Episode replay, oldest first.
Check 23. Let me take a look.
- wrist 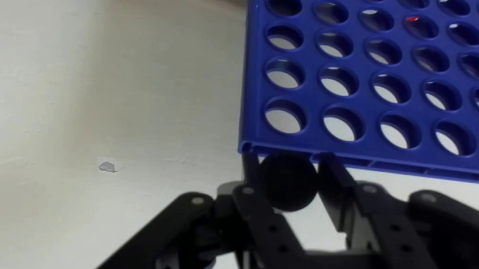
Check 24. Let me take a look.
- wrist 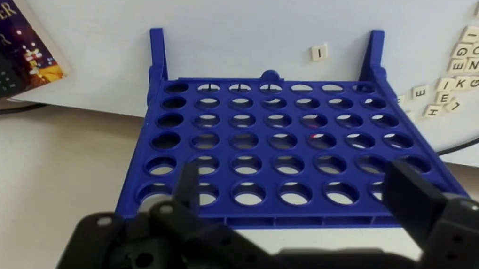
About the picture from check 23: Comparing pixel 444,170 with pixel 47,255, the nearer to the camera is pixel 444,170.
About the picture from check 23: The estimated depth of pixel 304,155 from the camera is 7.5 inches.
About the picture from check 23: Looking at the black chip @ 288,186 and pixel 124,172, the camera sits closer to the black chip @ 288,186.
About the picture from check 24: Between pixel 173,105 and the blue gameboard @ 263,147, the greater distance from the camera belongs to pixel 173,105.
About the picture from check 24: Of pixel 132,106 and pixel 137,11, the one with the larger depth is pixel 132,106.
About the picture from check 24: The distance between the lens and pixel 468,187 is 23.5 inches.
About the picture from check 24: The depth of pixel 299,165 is 11.6 inches.
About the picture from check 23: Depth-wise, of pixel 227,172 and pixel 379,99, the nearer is pixel 379,99.
